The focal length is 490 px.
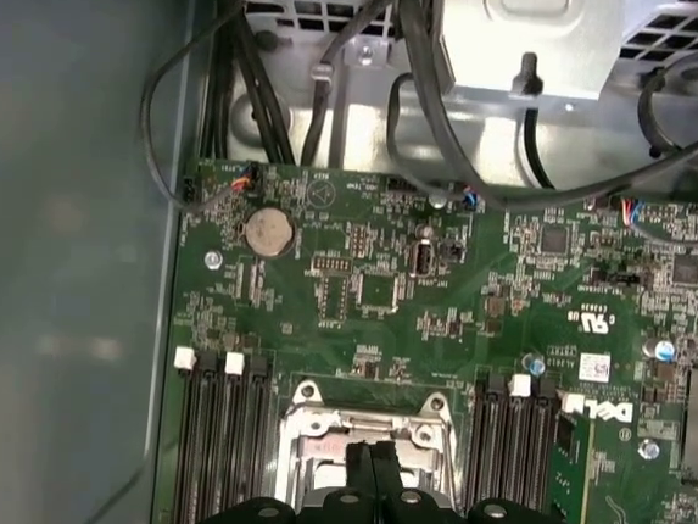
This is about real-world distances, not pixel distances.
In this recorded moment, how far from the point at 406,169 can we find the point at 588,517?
17.1 cm

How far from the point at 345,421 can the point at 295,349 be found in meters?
0.037

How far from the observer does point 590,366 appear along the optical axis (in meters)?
0.209

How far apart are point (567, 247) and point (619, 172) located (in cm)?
4.9

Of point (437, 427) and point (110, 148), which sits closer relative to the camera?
point (110, 148)

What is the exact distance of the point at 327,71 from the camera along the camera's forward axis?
0.724 ft

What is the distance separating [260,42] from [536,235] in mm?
154

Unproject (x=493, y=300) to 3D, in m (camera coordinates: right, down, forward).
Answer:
(0.062, 0.016, 0.207)

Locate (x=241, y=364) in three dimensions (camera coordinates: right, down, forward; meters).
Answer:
(-0.043, 0.041, 0.192)

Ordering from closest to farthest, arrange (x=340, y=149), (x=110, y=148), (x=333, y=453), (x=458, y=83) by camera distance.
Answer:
(x=458, y=83)
(x=110, y=148)
(x=333, y=453)
(x=340, y=149)

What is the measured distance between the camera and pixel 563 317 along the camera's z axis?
0.686ft

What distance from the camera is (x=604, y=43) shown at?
12.9 cm

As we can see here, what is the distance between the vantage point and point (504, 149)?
22.3cm

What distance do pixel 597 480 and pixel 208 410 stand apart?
17.0 cm

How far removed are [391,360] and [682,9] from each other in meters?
0.172

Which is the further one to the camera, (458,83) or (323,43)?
(323,43)

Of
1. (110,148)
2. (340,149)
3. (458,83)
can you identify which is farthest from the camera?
(340,149)

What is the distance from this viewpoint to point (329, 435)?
0.201 meters

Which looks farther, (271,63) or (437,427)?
(271,63)

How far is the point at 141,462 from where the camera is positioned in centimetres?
19.7

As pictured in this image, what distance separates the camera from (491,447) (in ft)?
0.673

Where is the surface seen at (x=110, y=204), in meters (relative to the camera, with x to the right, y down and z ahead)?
(-0.078, -0.019, 0.155)

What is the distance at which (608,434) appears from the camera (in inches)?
8.20
